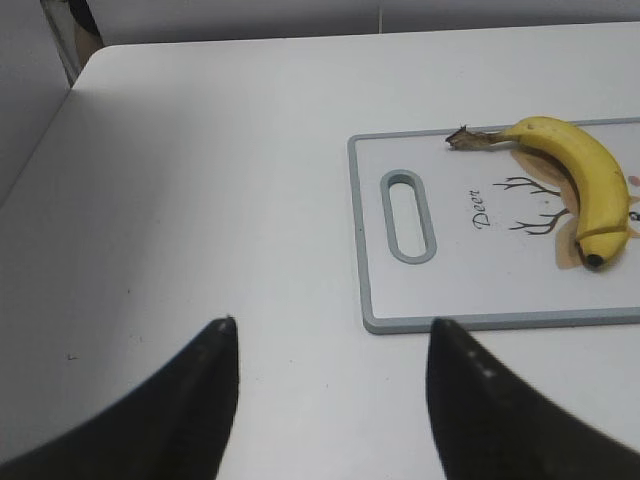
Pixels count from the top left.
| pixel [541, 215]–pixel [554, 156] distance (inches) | 2.7 |
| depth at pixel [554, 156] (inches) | 18.4 |
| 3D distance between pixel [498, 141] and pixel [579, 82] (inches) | 6.5 |
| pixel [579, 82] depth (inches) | 22.2 |
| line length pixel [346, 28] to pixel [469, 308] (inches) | 18.3 |
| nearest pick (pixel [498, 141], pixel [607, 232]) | pixel [607, 232] |
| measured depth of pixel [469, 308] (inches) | 14.9 |
